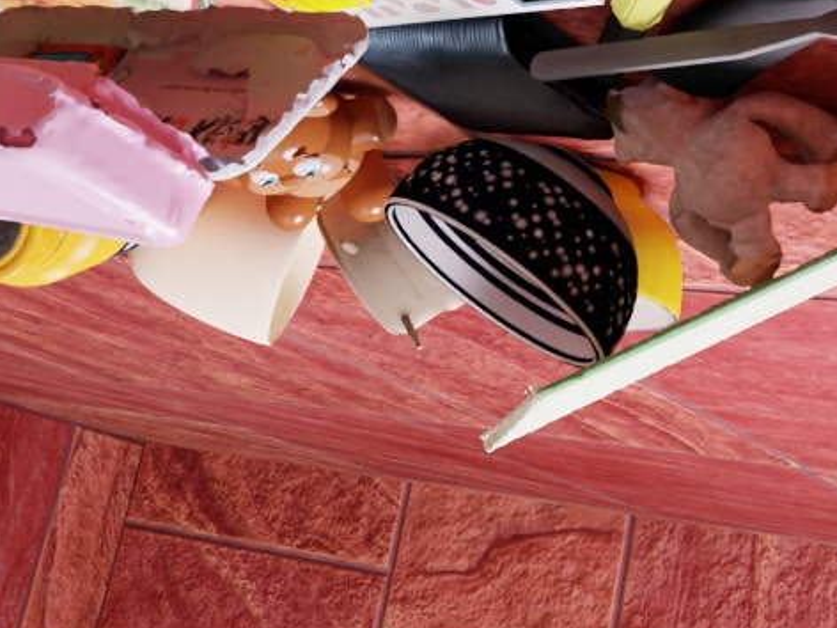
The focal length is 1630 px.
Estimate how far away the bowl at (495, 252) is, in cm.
72.8
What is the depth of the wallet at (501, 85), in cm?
68.8
